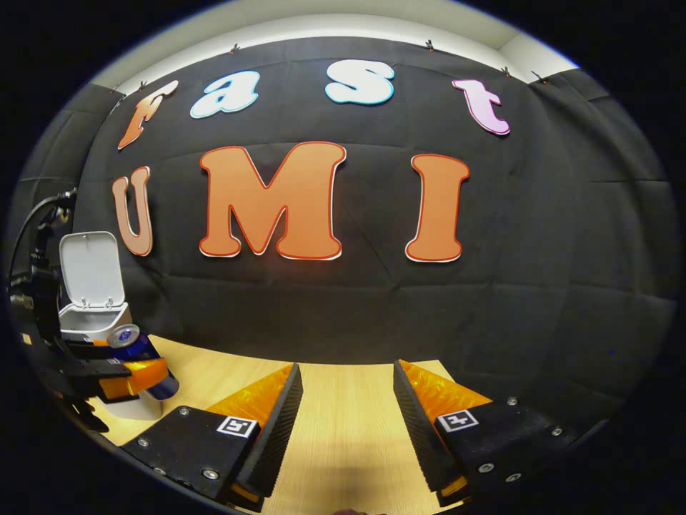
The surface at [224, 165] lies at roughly 435 millimeters from the camera.
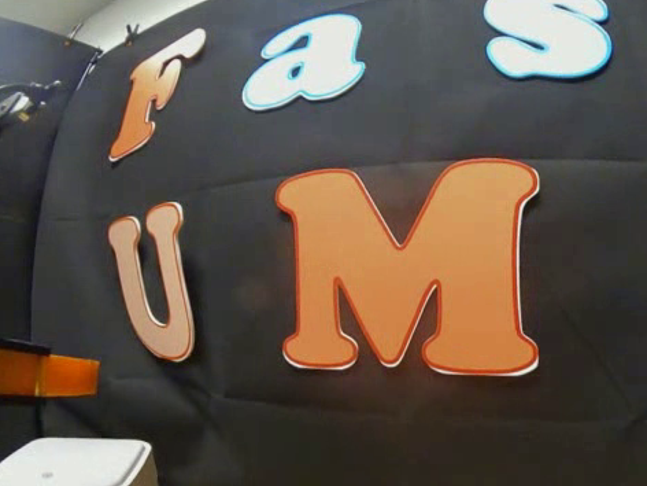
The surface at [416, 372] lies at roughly 495 millimeters from the camera.
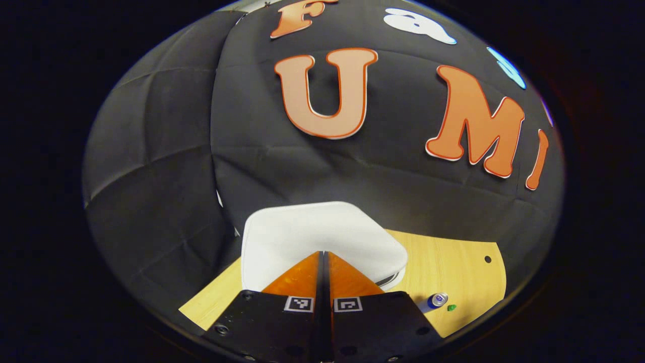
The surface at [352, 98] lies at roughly 377 millimeters from the camera.
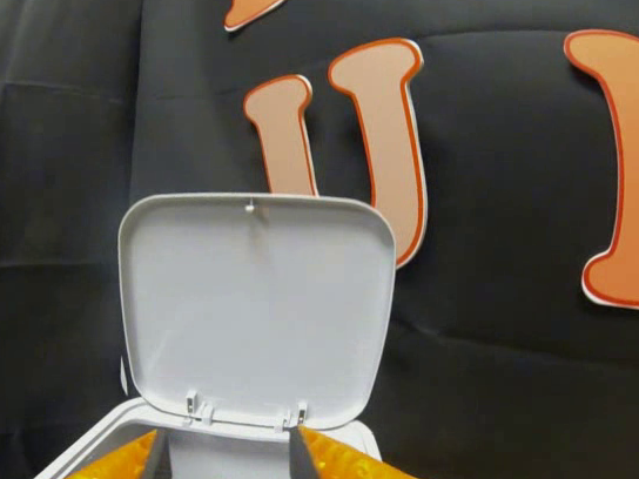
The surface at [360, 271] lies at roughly 245 millimeters from the camera.
